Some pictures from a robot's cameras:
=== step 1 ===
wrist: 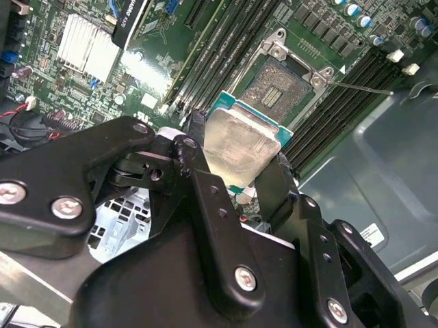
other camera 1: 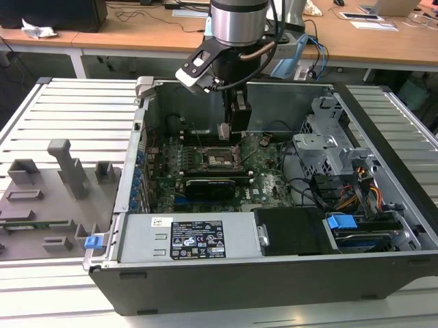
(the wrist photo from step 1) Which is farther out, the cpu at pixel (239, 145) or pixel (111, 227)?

pixel (111, 227)

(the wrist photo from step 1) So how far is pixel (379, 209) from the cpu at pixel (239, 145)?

5.4 in

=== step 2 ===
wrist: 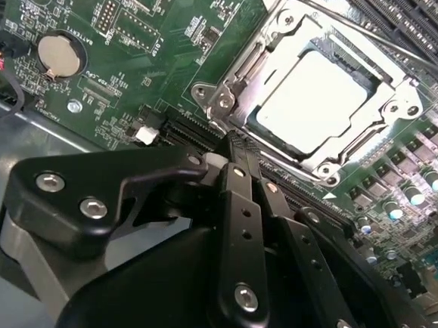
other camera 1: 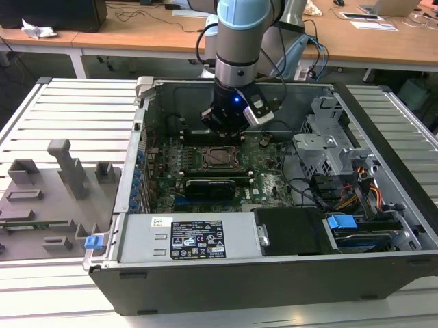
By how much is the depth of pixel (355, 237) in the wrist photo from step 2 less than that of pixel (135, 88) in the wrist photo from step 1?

2.5 in

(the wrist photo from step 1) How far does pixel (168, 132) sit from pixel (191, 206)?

2.0 in

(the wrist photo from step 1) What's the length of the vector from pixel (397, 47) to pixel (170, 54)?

7.4 in

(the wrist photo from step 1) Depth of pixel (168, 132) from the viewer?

4.8 in

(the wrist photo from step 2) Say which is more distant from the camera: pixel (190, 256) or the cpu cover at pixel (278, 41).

the cpu cover at pixel (278, 41)

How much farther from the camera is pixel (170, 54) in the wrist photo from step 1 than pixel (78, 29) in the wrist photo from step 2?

3.8 in

